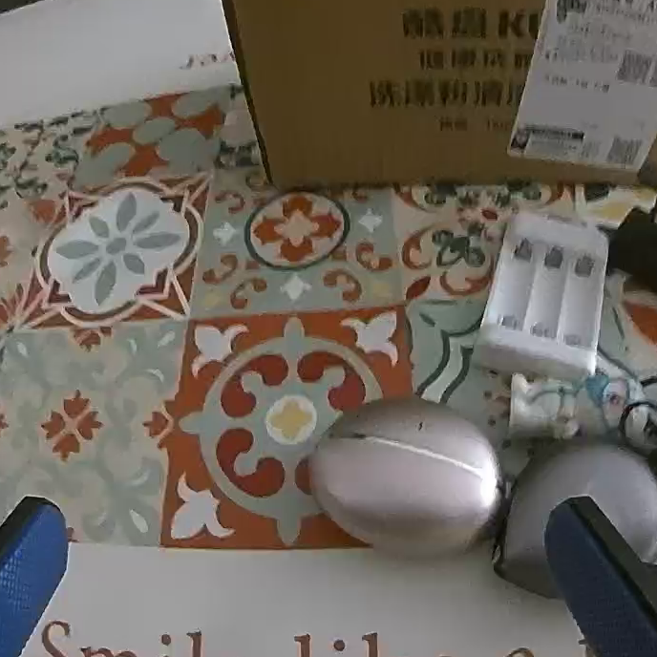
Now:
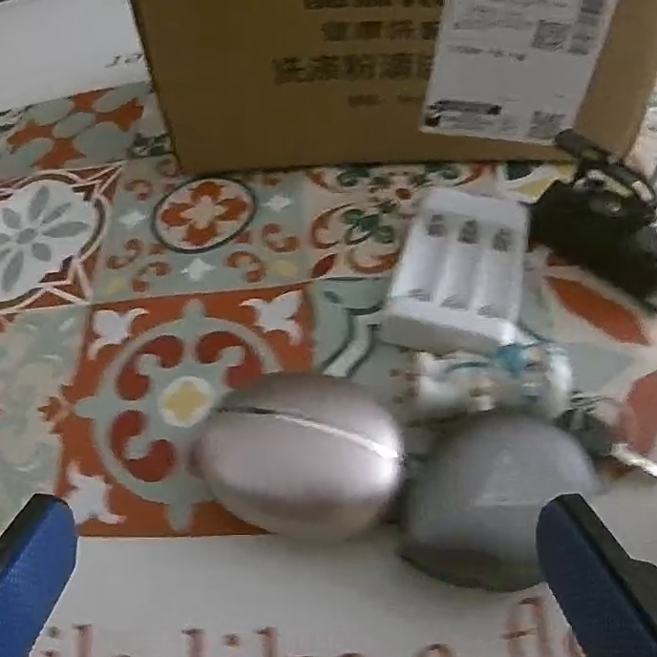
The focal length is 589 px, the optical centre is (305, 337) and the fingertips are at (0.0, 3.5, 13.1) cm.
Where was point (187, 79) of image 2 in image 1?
[283, 98]
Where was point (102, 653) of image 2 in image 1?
out of view
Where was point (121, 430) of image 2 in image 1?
[228, 446]
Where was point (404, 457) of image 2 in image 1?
[498, 478]
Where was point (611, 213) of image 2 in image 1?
out of view
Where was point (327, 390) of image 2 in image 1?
[421, 414]
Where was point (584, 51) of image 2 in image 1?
out of view
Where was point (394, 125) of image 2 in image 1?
[482, 148]
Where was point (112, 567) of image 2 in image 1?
[223, 578]
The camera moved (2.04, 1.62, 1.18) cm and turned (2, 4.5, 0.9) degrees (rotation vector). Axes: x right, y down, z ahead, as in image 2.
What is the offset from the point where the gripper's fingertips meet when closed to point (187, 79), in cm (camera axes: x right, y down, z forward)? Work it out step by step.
In image 1: (283, 98)
Lens distortion: too large to triangulate
Depth ≈ 22.9 cm
Right of the camera ≈ -5.0 cm
Down from the camera ≈ -10.9 cm
From the fingertips = (right, down, depth) - fingertips = (-5.0, -10.9, 22.9) - (0.0, 3.5, 13.1) = (-5.0, -14.4, 9.8) cm
Between the fingers? no
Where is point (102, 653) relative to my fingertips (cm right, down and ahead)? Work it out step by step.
In image 1: out of view, so can't triangulate
Depth ≈ 15.4 cm
Right of the camera ≈ -6.2 cm
Down from the camera ≈ 9.7 cm
From the fingertips = (right, down, depth) - fingertips = (-6.2, 9.7, 15.4) - (0.0, 3.5, 13.1) = (-6.2, 6.2, 2.3) cm
Between the fingers? no
